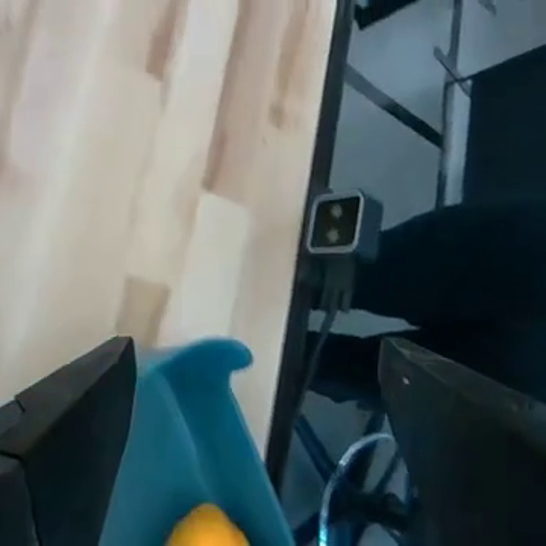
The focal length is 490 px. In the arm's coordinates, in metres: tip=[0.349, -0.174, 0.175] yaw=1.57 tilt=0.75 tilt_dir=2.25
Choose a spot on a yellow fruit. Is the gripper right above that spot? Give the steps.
Yellow fruit: pixel (203, 517)
Where the gripper would land: (35, 340)
Error right in the picture ≈ 0.094 m
Error up in the picture ≈ -0.106 m
Picture right, in the arm's axes = (cos(yaw), sin(yaw)) = (cos(1.57), sin(1.57)) = (0.001, 1.000)
Picture up, in the arm's axes = (-sin(yaw), cos(yaw)) = (-1.000, 0.001)
Move = error right × picture right + error up × picture up = 0.094 × (0.001, 1.000) + (-0.106) × (-1.000, 0.001) = (0.106, 0.094) m
New position = tip + move = (0.349, -0.174) + (0.106, 0.094) = (0.455, -0.080) m
Distance to move = √(0.106² + 0.094²) = 0.142 m
Lined up (within 0.02 m)? 0.142 ≥ 0.02, so no
